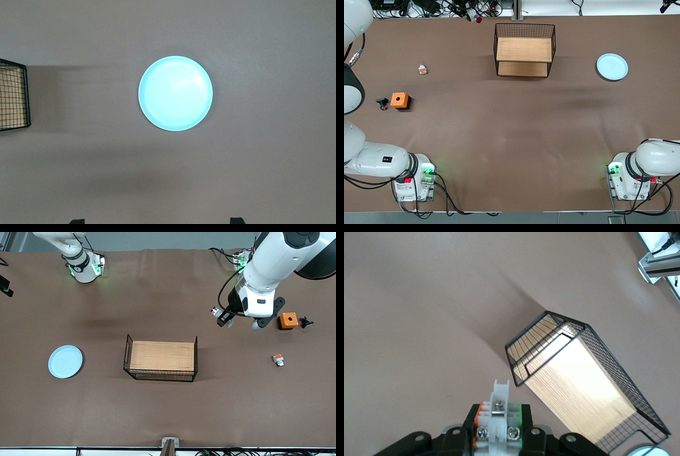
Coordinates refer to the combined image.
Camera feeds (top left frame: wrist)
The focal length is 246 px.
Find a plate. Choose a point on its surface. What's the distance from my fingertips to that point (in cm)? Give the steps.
Where the fingertips would meet: pixel (157, 223), depth ≈ 16.4 cm
Plate: pixel (175, 94), depth ≈ 62.5 cm
Ahead = object depth − fingertip depth = 62.5 − 16.4 = 46.1 cm
Right of the fingertips ≈ 1.6 cm
Down from the fingertips ≈ -16.0 cm
Distance = √(ahead² + right² + down²) = √(46.1² + 1.6² + (-16.0)²) = 48.8 cm
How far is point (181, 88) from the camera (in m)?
0.622
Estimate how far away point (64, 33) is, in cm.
61.2
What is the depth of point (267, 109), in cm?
62.7
